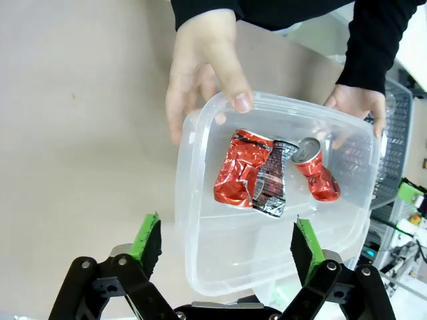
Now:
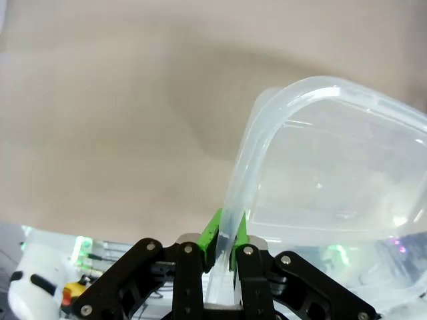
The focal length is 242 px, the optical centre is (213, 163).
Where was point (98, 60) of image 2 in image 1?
[91, 205]
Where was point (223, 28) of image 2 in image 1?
[168, 178]
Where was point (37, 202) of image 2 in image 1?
[48, 300]
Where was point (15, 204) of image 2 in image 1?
[28, 303]
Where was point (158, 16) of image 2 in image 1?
[127, 175]
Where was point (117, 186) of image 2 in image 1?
hidden
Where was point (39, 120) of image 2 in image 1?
[49, 244]
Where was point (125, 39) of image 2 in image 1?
[108, 191]
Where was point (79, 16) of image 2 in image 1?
[73, 175]
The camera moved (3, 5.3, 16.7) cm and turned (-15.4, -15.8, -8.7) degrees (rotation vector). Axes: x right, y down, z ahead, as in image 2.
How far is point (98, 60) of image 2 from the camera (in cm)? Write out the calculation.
Match in image 1: (91, 205)
Lens distortion: too large to triangulate
Depth: about 21.8 cm
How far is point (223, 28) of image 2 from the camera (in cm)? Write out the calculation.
Match in image 1: (168, 178)
Lens distortion: too large to triangulate
Depth: about 22.0 cm
